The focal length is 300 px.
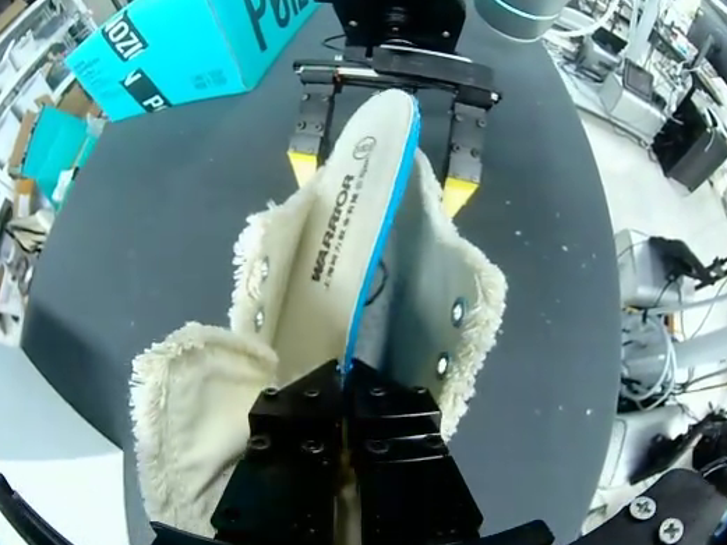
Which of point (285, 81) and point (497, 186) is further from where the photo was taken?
point (285, 81)

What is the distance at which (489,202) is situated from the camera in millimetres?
209

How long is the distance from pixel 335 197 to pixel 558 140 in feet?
0.852

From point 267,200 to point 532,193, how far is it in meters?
0.217

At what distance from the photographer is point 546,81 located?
0.882 ft

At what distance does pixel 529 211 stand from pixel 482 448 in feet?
0.582

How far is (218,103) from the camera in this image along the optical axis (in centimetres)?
26.0

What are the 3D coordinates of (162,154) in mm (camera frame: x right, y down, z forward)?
(-212, -125, 241)

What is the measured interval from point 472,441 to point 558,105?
1.178 feet

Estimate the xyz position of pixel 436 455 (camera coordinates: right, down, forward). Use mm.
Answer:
(20, 48, 65)

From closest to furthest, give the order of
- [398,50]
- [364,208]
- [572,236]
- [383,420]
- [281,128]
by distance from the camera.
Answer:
[383,420] < [364,208] < [398,50] < [572,236] < [281,128]

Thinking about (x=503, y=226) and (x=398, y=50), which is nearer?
(x=398, y=50)

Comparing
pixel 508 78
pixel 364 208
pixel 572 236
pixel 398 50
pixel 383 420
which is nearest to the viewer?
pixel 383 420

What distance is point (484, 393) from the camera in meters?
0.167

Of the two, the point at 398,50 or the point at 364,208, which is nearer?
the point at 364,208

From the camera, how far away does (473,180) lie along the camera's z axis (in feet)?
0.544

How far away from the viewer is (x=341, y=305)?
0.114 metres

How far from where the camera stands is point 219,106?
0.258 metres

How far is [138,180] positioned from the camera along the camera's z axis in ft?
0.761

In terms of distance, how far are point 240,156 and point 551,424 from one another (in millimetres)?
329

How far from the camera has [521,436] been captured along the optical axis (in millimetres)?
155

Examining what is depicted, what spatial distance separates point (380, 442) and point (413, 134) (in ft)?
0.396

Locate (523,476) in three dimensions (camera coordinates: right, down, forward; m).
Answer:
(0.113, 0.141, 0.145)
